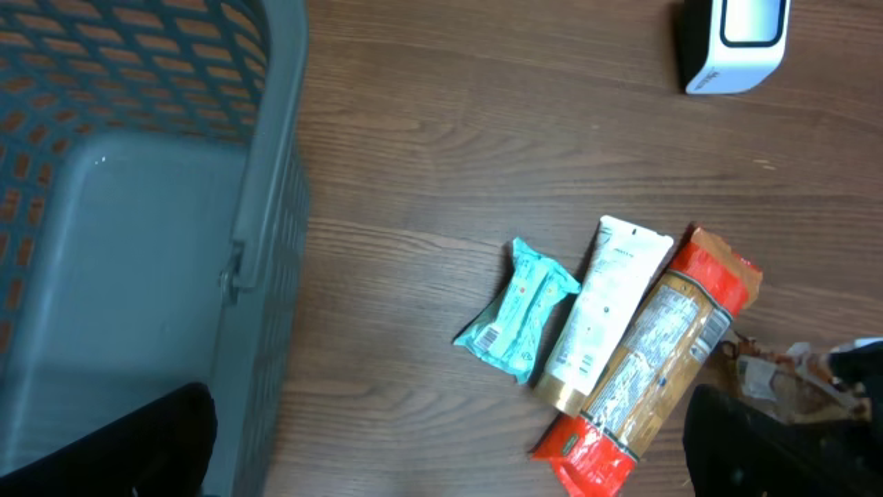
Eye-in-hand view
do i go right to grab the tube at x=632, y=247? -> yes
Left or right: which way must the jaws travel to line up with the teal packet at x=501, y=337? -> right
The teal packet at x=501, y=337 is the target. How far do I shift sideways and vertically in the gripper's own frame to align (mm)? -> right 56, then down 198
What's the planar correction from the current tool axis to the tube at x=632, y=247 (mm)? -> right 196, then down 131
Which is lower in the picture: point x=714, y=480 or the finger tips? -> point x=714, y=480
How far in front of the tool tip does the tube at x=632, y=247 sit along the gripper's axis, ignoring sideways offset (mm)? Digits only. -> 349
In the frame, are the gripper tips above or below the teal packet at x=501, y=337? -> below
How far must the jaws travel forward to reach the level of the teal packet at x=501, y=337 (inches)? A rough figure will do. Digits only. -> 11
